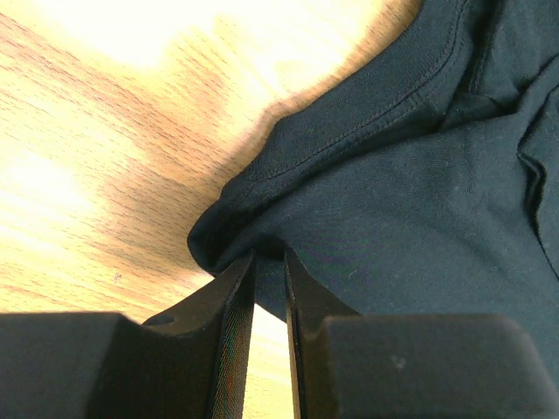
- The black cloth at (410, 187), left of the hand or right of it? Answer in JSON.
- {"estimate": "right"}
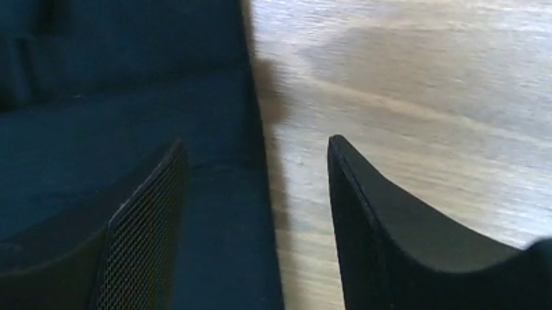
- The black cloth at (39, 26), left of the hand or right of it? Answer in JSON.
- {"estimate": "left"}
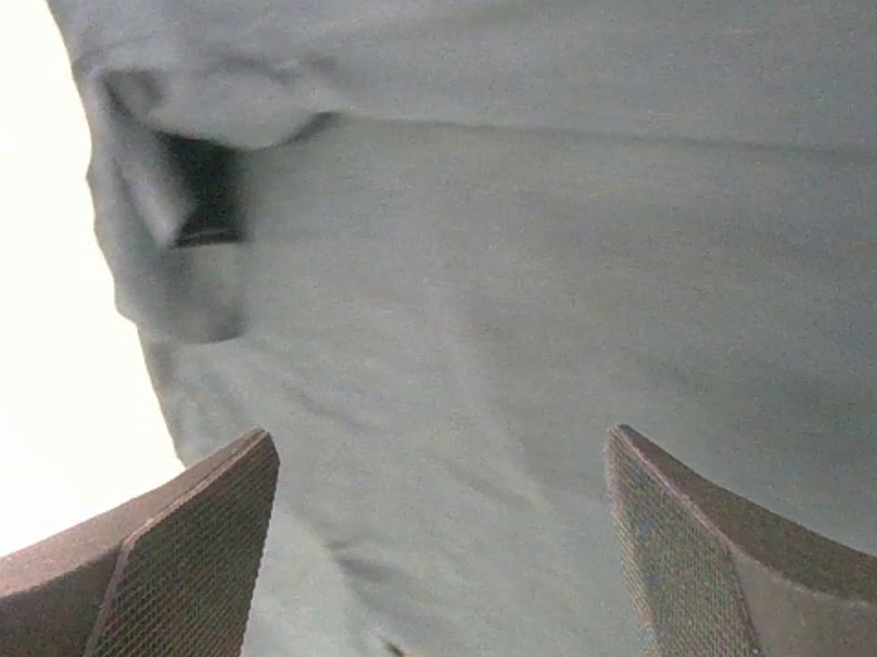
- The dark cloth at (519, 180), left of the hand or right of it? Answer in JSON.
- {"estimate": "right"}
